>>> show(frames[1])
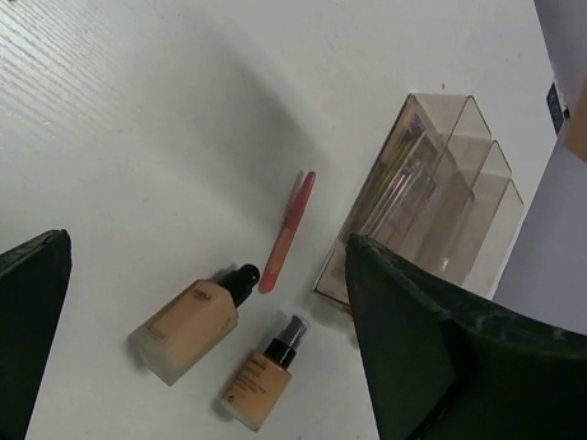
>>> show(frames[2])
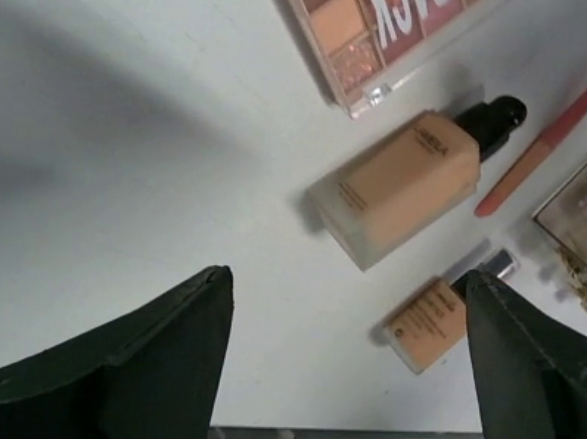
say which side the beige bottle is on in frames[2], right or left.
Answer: right
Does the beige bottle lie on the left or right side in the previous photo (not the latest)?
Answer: left
